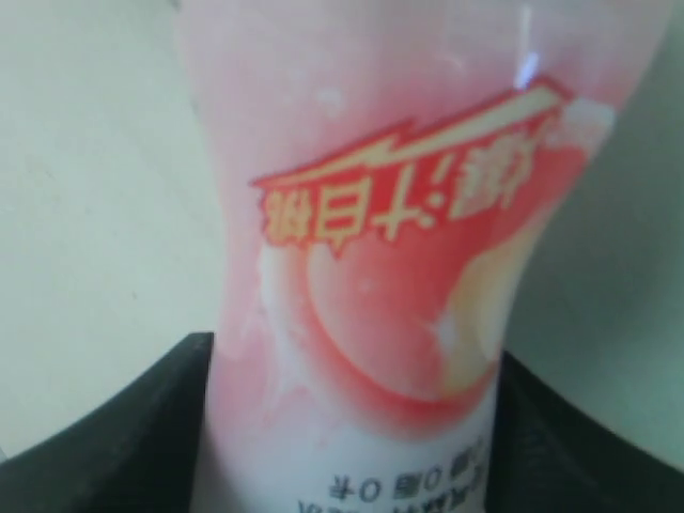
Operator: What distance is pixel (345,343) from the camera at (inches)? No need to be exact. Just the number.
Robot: 3
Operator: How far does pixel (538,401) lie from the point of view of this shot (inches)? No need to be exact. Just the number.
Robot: 3
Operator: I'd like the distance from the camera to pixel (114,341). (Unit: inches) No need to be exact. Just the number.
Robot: 8
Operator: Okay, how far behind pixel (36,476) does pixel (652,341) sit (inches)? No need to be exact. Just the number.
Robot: 2
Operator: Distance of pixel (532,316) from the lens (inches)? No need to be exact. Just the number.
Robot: 5
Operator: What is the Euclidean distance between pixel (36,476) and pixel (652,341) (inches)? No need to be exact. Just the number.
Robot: 5
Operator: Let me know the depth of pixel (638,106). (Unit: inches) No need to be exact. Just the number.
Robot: 4
